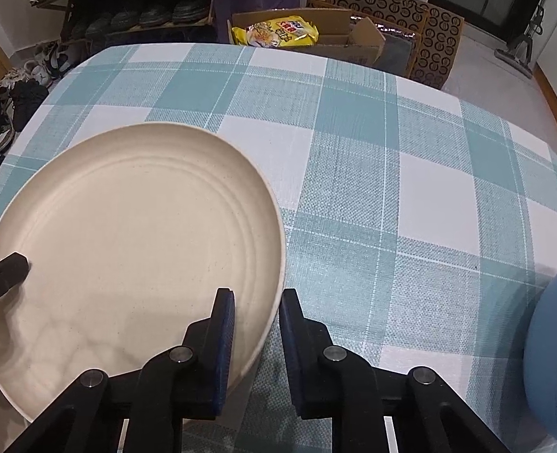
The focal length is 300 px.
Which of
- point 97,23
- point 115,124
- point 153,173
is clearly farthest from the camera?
point 97,23

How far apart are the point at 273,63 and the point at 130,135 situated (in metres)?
0.167

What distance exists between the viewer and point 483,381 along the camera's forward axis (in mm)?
156

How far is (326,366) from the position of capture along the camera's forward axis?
0.074 m

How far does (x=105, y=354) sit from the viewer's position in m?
0.132

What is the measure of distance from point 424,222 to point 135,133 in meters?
0.219

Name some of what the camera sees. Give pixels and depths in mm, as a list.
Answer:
- teal-and-white checked tablecloth [384, 182]: 215 mm

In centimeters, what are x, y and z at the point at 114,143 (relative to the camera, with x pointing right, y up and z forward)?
(-11.6, 5.9, 18.1)

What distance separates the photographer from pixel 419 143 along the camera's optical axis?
0.232 metres

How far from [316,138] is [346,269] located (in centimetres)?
10.7

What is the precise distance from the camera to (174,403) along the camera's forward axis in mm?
61

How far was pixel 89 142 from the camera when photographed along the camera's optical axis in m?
0.174

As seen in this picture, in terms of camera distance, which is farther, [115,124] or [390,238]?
[115,124]

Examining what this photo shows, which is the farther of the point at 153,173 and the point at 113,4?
the point at 113,4

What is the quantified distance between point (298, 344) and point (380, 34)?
709mm

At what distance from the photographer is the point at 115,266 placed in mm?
154

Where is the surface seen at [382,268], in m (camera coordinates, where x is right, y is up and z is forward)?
(0.070, -0.028, 0.189)

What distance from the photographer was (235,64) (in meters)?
0.266
